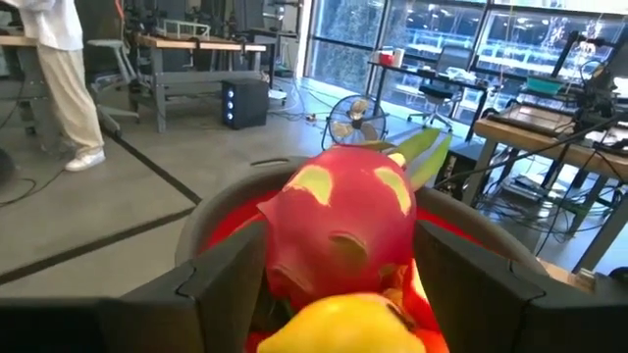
Using depth, how far is the dragon fruit at x=339, y=221 from point x=103, y=117? Report lengths in m. Format: JSON
Answer:
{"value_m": 3.43}
What's the depth of the dragon fruit at x=339, y=221 in this frame? Report lengths in m. Format: JSON
Answer:
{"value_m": 0.15}
Is point x=46, y=261 farther from the camera than point x=538, y=177? Format: JSON
Answer:
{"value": false}
Which of these is closer to the viewer: point x=141, y=247 or point x=103, y=117? Format: JSON
Answer:
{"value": "point x=141, y=247"}
